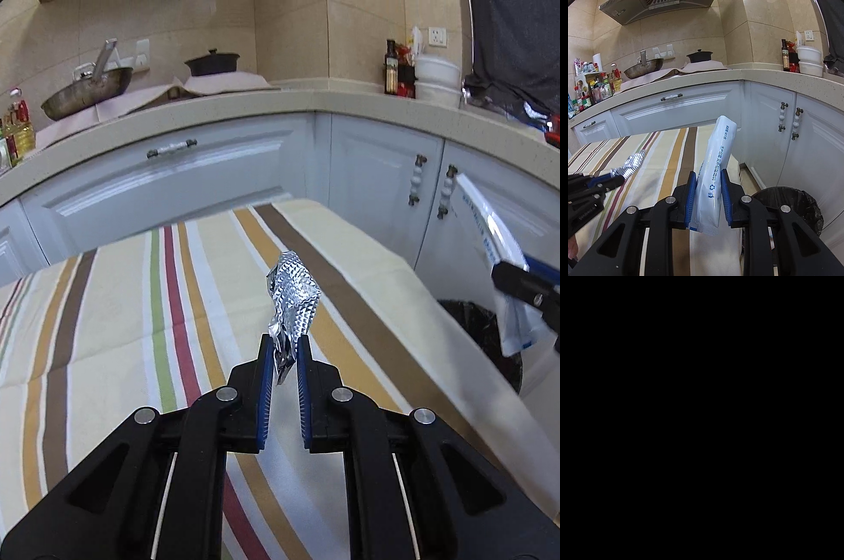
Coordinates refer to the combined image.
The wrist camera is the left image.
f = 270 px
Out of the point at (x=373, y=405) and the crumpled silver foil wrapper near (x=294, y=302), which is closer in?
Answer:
point at (x=373, y=405)
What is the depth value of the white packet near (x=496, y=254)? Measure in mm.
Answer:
125
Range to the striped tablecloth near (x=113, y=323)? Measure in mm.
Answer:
225
